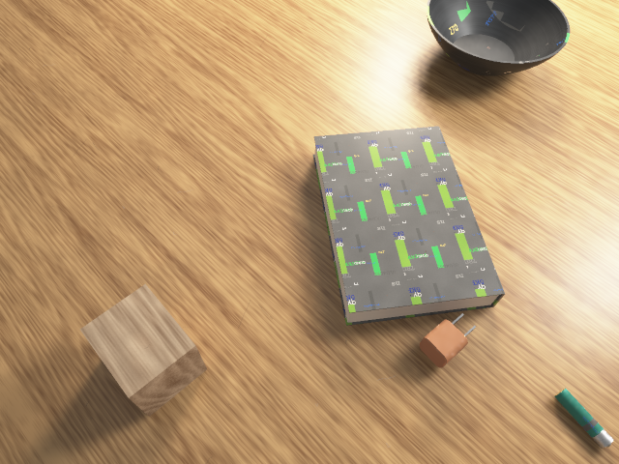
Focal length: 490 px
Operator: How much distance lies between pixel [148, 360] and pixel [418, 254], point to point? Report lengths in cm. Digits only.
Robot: 22
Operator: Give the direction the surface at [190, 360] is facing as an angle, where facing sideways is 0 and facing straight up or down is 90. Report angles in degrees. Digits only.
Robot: 0
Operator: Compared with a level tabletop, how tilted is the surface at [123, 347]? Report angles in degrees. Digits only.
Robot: 0
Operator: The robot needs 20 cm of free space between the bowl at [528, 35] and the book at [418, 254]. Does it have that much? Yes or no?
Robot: no
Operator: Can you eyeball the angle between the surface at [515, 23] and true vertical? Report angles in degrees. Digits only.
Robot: 44
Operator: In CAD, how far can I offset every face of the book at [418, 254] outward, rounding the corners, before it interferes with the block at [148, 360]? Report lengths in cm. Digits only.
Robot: 11
